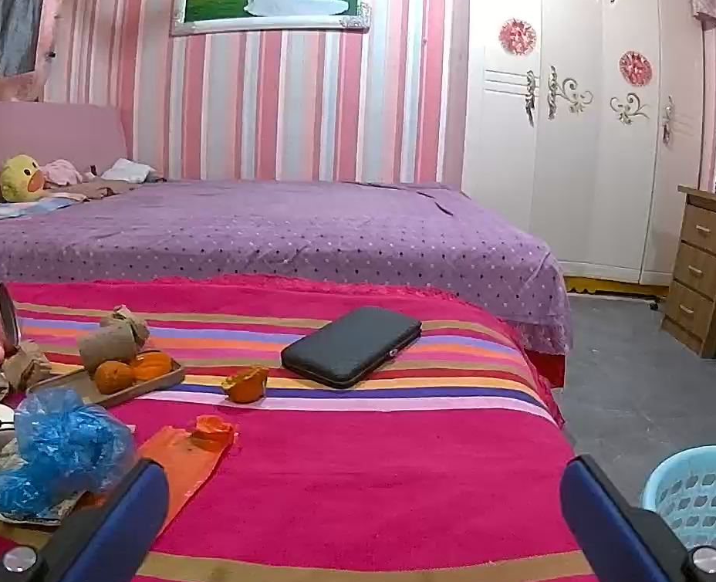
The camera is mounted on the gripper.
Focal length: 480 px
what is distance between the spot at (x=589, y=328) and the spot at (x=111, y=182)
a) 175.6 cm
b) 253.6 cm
b
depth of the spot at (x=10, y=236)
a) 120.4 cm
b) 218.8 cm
a
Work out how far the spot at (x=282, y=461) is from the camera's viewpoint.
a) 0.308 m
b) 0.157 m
a
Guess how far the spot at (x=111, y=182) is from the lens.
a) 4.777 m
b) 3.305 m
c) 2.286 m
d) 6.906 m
c
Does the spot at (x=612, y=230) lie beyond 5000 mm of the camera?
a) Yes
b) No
b
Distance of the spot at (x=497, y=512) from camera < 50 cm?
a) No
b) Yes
b
